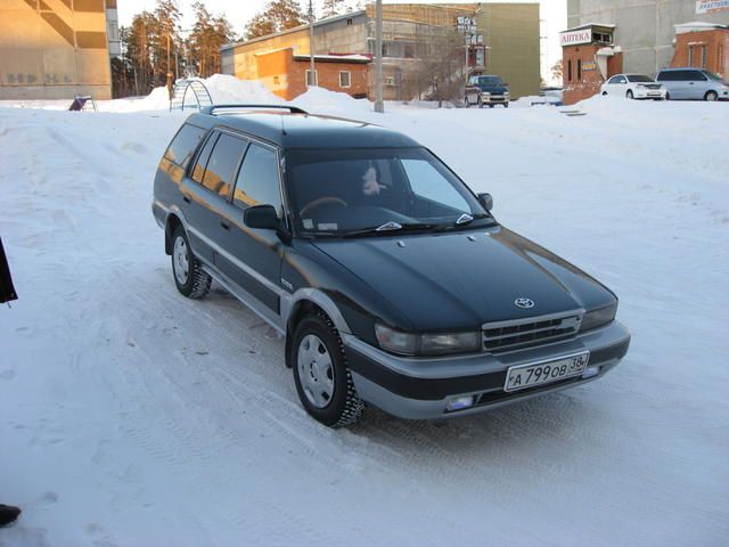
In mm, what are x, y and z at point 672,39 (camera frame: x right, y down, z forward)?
(18001, -13675, 42438)

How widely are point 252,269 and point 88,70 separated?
1751 inches

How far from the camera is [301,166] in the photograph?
16.5 ft

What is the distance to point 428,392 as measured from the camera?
3.65m

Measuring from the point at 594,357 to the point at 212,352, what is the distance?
2.74 m

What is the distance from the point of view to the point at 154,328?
586 cm

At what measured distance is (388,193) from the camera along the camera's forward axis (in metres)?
5.14

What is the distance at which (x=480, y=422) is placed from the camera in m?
4.41

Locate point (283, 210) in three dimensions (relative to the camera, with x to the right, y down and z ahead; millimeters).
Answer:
(-541, -420, 4828)

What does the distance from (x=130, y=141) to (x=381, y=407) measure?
1192cm

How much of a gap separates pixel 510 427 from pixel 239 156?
2908 mm

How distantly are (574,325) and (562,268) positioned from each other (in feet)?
2.07

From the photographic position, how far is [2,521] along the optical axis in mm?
3148

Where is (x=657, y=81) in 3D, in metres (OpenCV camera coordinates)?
(13.00, -8.50, 32.19)

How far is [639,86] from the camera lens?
31281 mm

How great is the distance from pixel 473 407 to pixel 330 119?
3.21 m

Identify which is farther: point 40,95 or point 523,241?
point 40,95

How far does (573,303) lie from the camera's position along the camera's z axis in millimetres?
4148

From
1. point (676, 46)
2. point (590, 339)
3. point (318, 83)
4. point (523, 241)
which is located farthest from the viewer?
point (318, 83)

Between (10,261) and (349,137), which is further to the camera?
(10,261)

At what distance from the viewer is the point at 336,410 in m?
4.09

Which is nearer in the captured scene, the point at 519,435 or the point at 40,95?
the point at 519,435

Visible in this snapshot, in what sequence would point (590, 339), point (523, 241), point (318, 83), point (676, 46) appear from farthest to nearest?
point (318, 83), point (676, 46), point (523, 241), point (590, 339)
